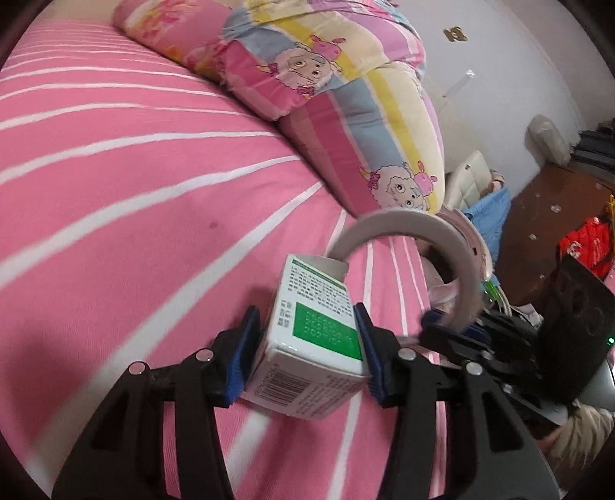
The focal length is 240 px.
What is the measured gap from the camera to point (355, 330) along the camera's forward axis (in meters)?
0.103

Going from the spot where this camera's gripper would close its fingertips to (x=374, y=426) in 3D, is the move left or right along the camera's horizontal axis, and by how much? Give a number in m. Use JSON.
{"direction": "right", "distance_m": 0.049}

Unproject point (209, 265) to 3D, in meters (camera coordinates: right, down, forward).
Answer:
(-0.056, 0.008, 0.131)

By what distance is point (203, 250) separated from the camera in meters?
0.135

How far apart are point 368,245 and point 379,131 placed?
0.192m

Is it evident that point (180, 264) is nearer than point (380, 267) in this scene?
Yes

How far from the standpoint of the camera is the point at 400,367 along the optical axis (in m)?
0.072

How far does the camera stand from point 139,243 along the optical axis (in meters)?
0.102

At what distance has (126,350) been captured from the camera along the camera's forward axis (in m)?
0.068

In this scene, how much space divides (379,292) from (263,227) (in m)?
0.170

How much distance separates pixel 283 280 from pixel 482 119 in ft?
6.033

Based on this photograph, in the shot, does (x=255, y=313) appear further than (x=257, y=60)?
No

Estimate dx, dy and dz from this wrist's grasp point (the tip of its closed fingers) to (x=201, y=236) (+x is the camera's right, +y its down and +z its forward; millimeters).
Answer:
(-65, -44, 9)

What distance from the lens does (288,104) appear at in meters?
0.361

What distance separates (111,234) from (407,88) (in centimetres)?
46.1

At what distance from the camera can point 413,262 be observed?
0.524 metres

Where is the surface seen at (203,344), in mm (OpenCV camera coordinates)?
(-48, 44, 98)

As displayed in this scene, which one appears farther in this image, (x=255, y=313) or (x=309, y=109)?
(x=309, y=109)

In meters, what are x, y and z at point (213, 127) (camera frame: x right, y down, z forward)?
(-0.116, -0.155, 0.253)

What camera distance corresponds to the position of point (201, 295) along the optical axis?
11.4 centimetres

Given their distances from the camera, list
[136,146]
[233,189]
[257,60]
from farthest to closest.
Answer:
[257,60] → [233,189] → [136,146]

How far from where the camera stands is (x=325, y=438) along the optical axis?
10.3cm

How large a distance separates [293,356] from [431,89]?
1.748m

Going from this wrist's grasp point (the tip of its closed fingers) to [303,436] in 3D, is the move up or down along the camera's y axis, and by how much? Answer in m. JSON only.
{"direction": "down", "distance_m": 0.063}

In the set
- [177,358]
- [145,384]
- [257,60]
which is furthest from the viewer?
[257,60]

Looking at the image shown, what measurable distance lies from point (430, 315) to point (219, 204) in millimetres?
172

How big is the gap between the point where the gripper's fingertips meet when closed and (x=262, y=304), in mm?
29
